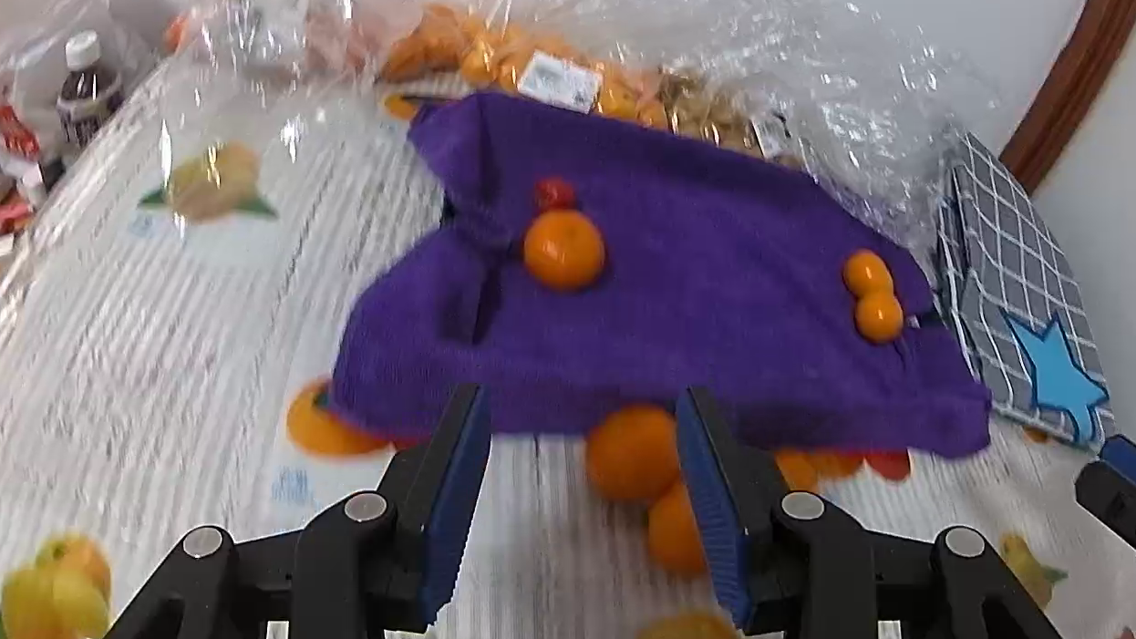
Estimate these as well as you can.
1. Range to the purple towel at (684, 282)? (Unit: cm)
32.6 cm or so.
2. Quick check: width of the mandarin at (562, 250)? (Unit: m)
It measures about 0.043 m.
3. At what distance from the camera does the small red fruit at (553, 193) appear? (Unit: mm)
321 mm.
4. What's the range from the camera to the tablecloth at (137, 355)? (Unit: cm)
It's about 18.8 cm away.
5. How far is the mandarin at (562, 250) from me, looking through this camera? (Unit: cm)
Approximately 27.6 cm.
